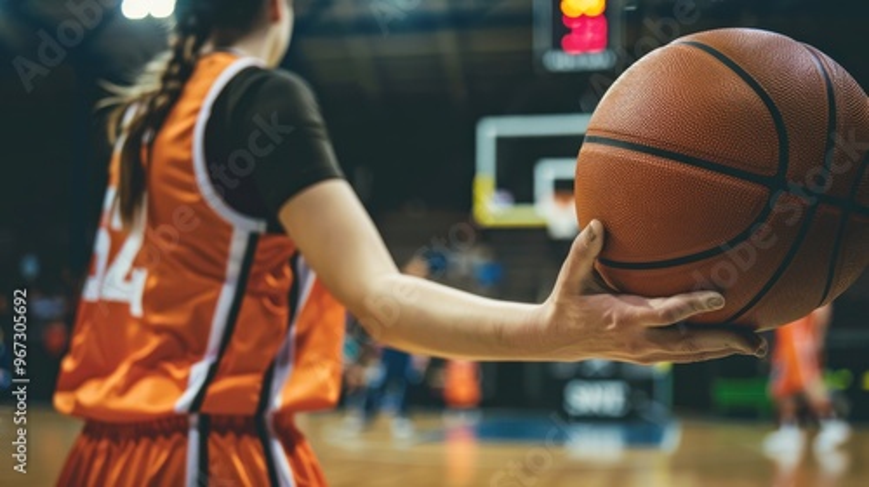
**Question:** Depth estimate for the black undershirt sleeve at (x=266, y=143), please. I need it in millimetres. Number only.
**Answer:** 1877

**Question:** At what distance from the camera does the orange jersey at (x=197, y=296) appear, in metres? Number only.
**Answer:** 1.929

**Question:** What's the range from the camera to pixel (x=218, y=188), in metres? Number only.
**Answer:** 1.899

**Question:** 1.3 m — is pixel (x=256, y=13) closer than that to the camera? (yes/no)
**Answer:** no

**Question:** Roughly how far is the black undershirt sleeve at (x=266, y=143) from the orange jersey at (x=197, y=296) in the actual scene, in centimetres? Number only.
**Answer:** 22.9

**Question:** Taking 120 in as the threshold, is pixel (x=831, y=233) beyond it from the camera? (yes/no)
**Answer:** no

